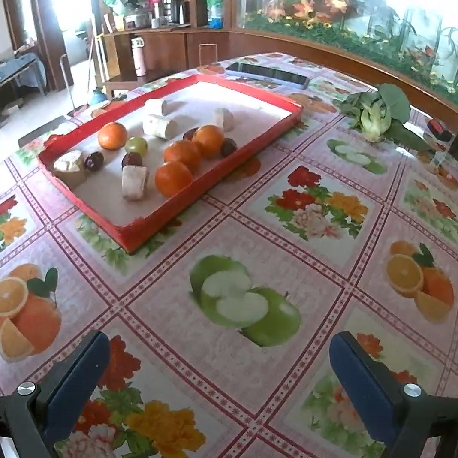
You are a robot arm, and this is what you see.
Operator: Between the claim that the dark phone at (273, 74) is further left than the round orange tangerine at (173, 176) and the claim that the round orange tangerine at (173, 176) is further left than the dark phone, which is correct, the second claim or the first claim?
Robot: the second claim
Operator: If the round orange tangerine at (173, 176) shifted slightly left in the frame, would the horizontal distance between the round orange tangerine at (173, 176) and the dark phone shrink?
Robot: no
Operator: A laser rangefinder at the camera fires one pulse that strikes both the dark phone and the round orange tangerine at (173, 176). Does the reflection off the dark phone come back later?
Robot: yes
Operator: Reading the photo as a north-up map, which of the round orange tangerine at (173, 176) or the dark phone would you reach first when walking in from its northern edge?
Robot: the dark phone
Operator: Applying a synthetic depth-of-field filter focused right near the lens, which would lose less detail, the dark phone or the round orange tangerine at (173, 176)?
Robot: the round orange tangerine
